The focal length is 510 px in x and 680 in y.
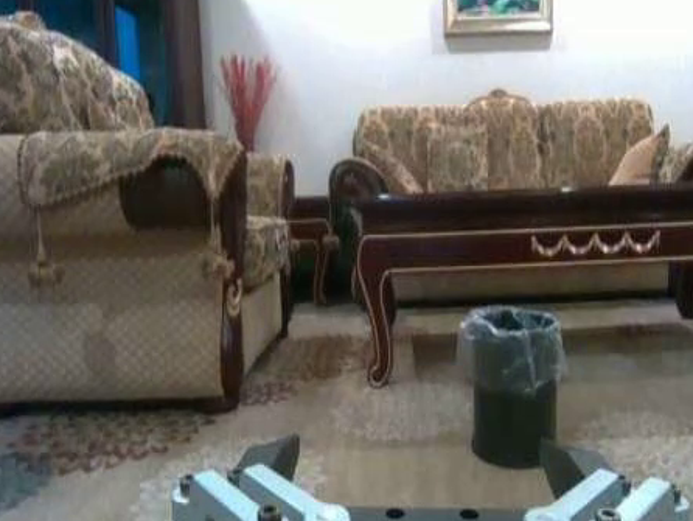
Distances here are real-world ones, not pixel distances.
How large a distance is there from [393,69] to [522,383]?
9.262 ft

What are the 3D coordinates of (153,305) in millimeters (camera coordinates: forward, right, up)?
(1621, -593, -106)

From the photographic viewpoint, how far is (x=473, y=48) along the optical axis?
361.1cm

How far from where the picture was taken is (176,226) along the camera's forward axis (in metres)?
1.530

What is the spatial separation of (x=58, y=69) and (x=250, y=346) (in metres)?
0.952

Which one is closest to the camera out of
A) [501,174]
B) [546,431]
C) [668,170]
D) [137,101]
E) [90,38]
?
[546,431]

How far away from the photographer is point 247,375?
1.968 m

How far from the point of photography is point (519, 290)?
280.1 cm

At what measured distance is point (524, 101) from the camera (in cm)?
340.8

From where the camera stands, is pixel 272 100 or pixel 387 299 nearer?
pixel 387 299

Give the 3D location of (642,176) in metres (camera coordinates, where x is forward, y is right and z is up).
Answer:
(2.861, 1.766, 0.378)

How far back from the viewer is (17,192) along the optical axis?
4.953 ft

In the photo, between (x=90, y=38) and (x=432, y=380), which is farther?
(x=90, y=38)

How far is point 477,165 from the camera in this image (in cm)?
322.3

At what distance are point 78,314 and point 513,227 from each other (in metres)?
1.418

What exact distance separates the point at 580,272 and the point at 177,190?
6.828 ft

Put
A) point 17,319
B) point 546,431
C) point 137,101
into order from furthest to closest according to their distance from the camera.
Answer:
point 137,101 > point 17,319 > point 546,431

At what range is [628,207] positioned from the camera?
1.629 m

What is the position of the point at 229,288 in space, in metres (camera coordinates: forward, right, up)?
(1.639, -0.366, -0.068)

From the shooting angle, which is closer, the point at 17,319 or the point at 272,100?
the point at 17,319

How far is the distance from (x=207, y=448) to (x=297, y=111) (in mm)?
2639

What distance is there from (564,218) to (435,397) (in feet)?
2.077

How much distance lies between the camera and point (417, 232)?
172.4 centimetres
